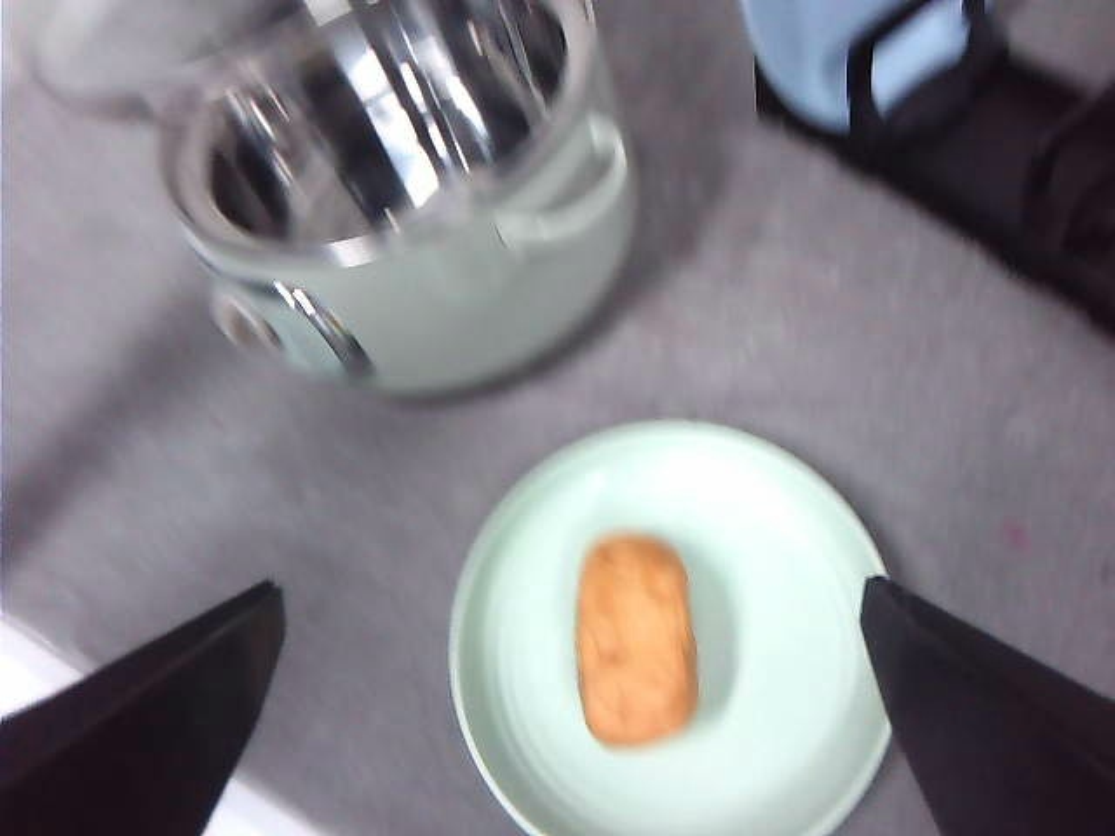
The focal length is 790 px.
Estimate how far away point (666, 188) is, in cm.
51.4
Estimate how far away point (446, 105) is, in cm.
50.5
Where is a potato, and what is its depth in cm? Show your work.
Location: (636, 648)
Edges: (630, 534), (641, 743)
Apparent size = √((641 - 630)² + (743 - 534)²) = 209 px
Real size ≈ 8.6 cm
Distance = focal length · real size / apparent size = 790 · 8.6 / 209 = 32.5 cm
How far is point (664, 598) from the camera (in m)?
0.33
